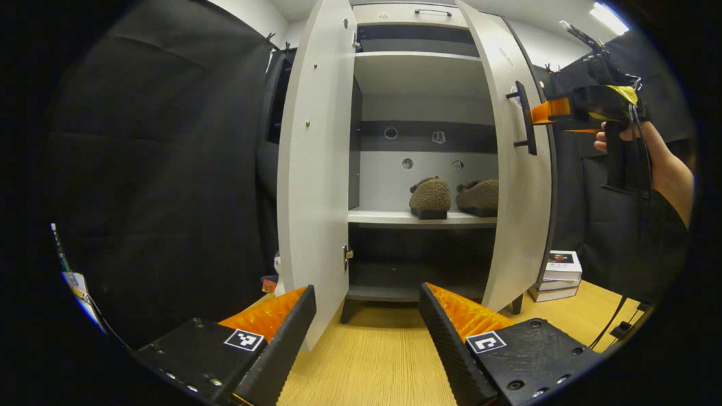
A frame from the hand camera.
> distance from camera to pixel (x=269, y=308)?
Pixel (x=269, y=308) lies at roughly 109 millimeters from the camera.
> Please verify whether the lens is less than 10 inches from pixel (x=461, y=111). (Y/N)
N
